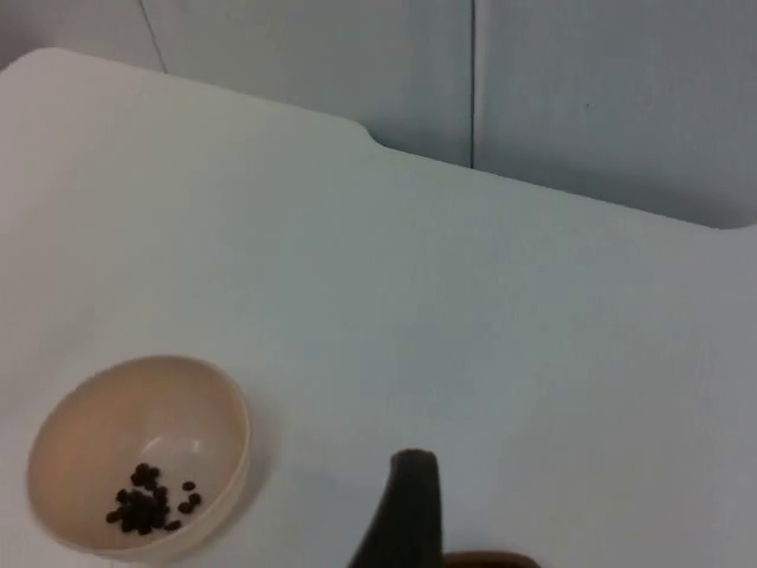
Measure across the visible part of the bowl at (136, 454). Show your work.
Real span ≈ 14.5 cm
Opposite edges: (33, 444), (246, 470)
Span in the image = √((246 - 33)² + (470 - 444)²) = 215 px
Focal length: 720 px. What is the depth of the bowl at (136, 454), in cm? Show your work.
Distance = focal length × real span / span in the image = 720 × 14.5 / 215 = 48.6 cm
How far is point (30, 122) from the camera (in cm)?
84.5
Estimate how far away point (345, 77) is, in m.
0.754
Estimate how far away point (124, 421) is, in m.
0.527
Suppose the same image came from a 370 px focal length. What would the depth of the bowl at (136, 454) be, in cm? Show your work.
Distance = focal length × real span / span in the image = 370 × 14.5 / 215 = 25.0 cm
